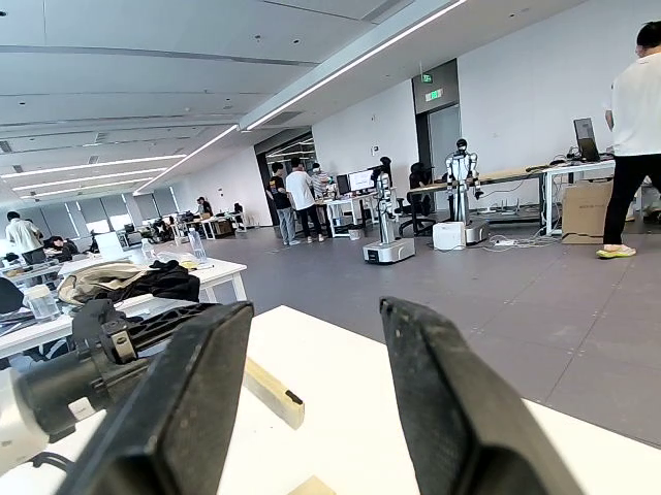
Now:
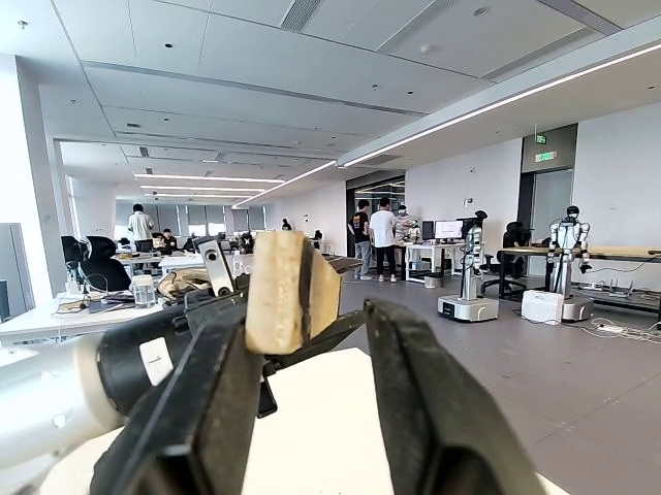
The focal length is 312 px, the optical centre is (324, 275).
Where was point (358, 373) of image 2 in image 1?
[283, 327]
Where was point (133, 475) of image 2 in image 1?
on the gripper
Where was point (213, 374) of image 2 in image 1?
on the gripper
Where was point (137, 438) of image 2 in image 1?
on the gripper
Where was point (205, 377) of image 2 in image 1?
on the gripper
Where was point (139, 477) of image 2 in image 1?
on the gripper
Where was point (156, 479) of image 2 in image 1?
on the gripper
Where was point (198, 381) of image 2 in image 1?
on the gripper
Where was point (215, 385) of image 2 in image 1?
on the gripper
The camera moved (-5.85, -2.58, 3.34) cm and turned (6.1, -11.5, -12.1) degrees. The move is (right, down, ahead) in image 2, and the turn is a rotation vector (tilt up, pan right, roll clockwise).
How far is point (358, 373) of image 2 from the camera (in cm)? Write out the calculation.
In image 1: (283, 327)
Lens distortion: small
With the camera's turn undone = (283, 327) rotated by (-6.1, 11.5, 12.1) degrees = (332, 358)
Disparity in x = 332 - 358 = -26 px
Pixels from centre = 332 - 324 = 8 px
Depth = (focal length * move right - pixels from centre * move ahead) / disparity = (312 * (-5.85) - 8 * 3.34) / (-26) = (-1825.2 - 26.72) / (-26) = -1851.92 / (-26) = 71.2 cm
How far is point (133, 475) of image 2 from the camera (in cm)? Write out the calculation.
In image 1: it moves with the camera, so can't triangulate
Depth: about 5.1 cm
